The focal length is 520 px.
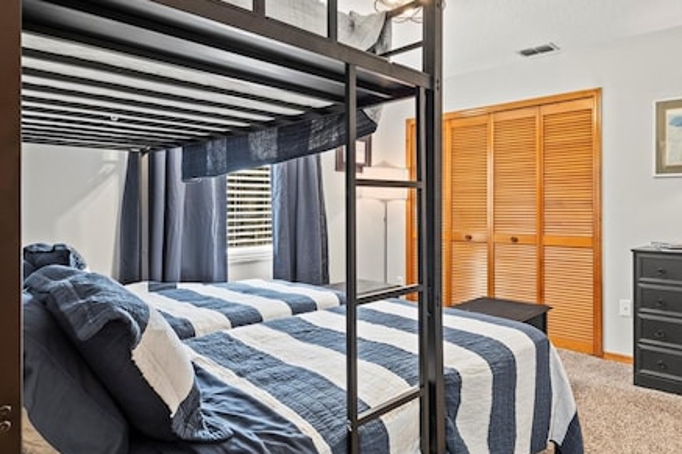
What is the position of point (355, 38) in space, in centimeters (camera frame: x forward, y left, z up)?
(167, -5, 61)

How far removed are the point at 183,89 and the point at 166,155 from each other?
6.97 ft

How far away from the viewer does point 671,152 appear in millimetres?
3477

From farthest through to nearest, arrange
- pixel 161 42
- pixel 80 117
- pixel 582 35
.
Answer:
pixel 582 35 → pixel 80 117 → pixel 161 42

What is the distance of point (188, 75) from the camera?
1.62 metres

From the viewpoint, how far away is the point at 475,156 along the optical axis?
4.69m

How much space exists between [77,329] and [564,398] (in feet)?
6.29

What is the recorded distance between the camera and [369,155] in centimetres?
539

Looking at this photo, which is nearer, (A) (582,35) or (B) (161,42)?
(B) (161,42)

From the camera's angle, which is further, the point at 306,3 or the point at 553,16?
the point at 553,16

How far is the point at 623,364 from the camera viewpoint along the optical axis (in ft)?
12.3

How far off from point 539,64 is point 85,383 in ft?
13.4

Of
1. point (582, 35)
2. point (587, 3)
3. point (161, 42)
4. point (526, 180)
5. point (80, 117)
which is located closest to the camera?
point (161, 42)

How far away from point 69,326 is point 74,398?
0.50 feet

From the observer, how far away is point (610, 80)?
3.79 m

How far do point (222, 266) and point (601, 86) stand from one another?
3281mm

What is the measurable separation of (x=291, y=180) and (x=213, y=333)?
239cm

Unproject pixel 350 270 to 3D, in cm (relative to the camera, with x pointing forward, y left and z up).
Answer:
(139, -3, -12)

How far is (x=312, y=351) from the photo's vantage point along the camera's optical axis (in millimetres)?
2027

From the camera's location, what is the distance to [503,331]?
2.23 m

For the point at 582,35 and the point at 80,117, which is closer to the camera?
the point at 80,117

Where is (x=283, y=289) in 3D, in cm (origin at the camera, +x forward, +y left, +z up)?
(332, 35, -39)

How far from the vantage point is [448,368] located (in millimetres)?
1841
